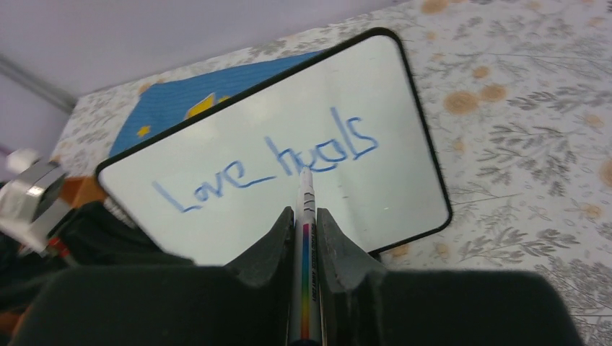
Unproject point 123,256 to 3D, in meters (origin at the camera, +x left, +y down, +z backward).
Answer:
(0.183, 0.080, -0.306)

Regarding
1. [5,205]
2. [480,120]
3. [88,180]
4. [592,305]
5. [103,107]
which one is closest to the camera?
[5,205]

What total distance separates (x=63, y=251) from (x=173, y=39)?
1.613 feet

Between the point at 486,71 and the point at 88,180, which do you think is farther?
the point at 88,180

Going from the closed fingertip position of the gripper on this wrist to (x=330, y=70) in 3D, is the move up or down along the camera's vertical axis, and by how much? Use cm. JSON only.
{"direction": "up", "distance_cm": 10.2}

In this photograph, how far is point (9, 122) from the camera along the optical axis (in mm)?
688

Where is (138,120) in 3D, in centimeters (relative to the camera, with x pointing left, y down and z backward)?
(33.4, -11.1, -60.9)

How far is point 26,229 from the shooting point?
263mm

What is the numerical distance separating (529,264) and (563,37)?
30.2 cm

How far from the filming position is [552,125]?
1.157 ft

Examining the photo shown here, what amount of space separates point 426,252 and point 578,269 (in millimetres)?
133

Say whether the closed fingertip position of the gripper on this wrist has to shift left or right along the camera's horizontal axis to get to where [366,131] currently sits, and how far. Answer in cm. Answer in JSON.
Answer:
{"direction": "right", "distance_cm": 5.0}

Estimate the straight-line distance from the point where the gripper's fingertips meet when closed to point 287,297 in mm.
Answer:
60

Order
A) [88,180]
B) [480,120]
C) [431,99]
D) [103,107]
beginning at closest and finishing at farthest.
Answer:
[480,120], [431,99], [88,180], [103,107]

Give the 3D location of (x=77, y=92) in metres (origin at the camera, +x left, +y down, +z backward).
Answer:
(0.587, -0.213, -0.782)

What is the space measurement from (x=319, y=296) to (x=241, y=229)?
22.8 centimetres

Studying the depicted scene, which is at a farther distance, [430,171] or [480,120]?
[480,120]

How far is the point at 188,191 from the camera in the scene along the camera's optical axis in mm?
295

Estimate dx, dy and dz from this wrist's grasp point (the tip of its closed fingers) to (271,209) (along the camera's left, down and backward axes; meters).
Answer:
(0.035, 0.013, -0.152)

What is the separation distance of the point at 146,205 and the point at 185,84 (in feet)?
1.302

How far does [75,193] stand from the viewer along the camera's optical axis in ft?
1.855

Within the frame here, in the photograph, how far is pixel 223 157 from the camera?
0.915ft

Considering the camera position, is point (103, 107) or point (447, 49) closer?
point (447, 49)

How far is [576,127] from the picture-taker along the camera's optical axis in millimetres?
343

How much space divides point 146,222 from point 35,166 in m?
0.105

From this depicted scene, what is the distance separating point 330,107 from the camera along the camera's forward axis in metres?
0.257

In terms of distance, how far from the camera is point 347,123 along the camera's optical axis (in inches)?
10.36
